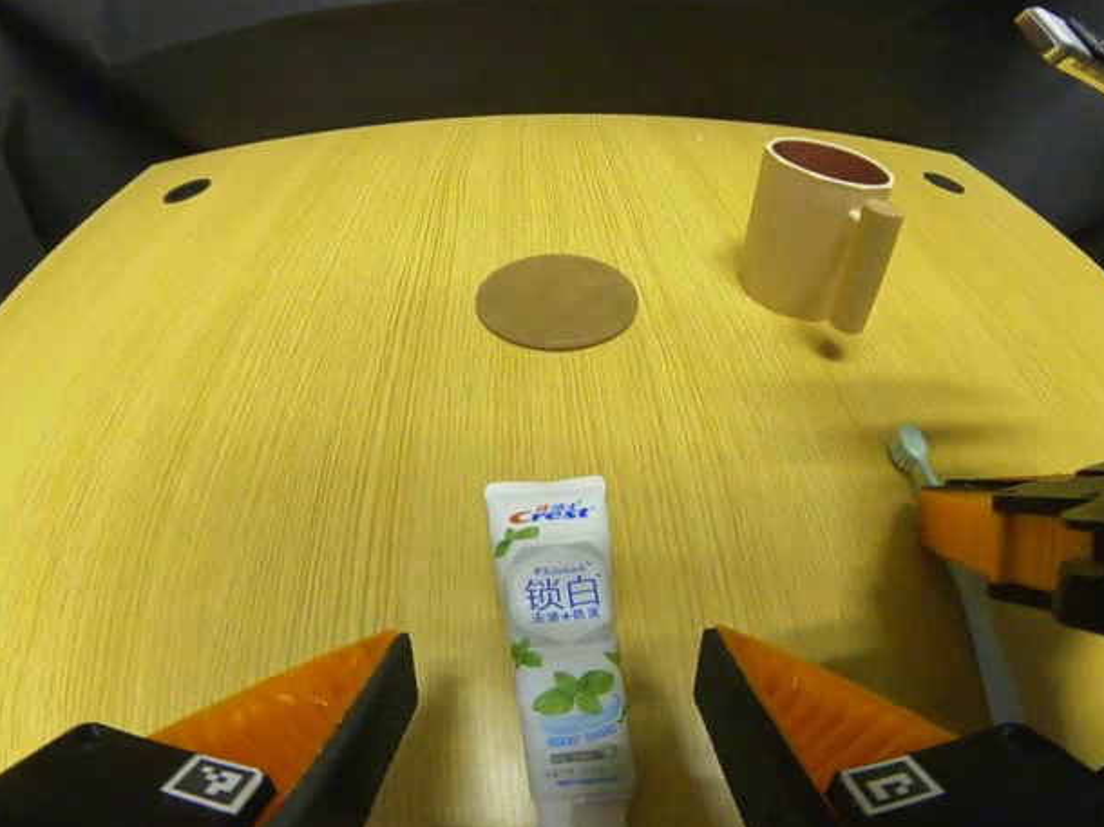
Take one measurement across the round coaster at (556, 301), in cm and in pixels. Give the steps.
Actual size ≈ 8.8 cm
Edges: (475, 303), (639, 303)
Apparent size = 639 − 475 = 164 px
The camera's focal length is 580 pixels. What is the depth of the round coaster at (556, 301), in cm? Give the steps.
Distance = focal length × actual size ÷ apparent size = 580 × 8.8 ÷ 164 = 31.1 cm
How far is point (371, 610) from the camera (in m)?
0.185
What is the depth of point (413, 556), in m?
0.201
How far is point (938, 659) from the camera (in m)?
0.171
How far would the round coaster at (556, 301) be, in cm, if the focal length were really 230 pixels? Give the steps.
Distance = focal length × actual size ÷ apparent size = 230 × 8.8 ÷ 164 = 12.3 cm
